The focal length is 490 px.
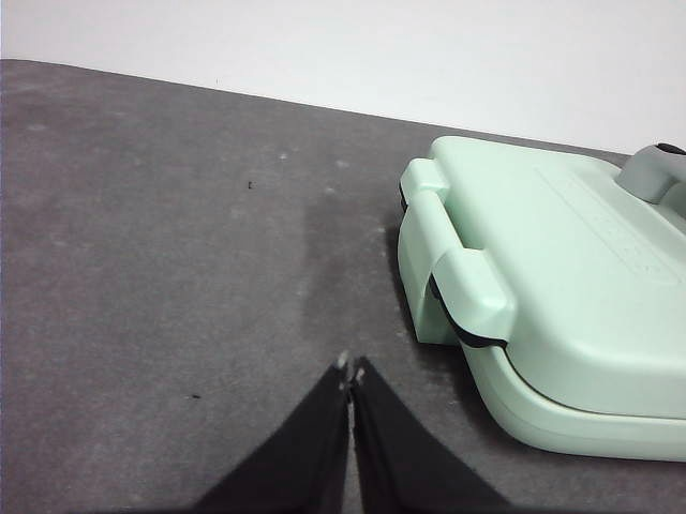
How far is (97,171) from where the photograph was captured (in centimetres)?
42.1

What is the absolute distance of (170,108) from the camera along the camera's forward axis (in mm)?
580

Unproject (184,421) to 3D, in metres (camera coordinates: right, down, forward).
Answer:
(-0.080, 0.080, 0.237)

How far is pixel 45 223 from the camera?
34.8cm

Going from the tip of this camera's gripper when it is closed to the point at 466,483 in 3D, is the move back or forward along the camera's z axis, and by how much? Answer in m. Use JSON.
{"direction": "back", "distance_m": 0.053}

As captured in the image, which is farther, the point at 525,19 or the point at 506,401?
the point at 525,19

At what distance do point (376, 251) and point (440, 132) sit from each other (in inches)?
14.27

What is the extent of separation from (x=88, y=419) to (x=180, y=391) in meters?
0.042

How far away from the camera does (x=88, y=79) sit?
617 millimetres

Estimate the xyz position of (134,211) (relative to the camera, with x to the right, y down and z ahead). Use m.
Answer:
(-0.169, -0.036, 0.380)

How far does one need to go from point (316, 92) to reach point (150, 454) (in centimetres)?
56.7

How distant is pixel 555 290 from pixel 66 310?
0.875 feet

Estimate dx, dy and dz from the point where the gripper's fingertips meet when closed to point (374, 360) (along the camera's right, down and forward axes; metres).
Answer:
(0.013, 0.032, 0.170)

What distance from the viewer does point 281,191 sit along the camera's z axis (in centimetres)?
45.6

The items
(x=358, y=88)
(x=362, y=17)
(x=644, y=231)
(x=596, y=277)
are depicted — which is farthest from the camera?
(x=358, y=88)

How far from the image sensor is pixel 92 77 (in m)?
0.624

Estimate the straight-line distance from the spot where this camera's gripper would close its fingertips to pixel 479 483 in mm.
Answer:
55

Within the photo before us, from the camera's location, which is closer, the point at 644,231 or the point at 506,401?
the point at 506,401

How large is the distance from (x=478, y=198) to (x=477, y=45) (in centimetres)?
45.3

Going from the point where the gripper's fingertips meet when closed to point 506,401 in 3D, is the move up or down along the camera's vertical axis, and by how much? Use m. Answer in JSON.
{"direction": "down", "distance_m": 0.037}

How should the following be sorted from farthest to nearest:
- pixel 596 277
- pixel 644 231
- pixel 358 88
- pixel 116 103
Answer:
pixel 358 88 > pixel 116 103 > pixel 644 231 > pixel 596 277

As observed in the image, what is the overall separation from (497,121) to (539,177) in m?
0.419

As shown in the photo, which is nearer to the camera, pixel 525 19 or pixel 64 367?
pixel 64 367

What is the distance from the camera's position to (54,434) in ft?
0.720

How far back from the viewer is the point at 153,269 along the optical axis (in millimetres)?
327

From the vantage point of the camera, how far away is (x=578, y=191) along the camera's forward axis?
1.110 feet

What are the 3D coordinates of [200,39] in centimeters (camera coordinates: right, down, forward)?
(-19.5, -28.4, 63.6)
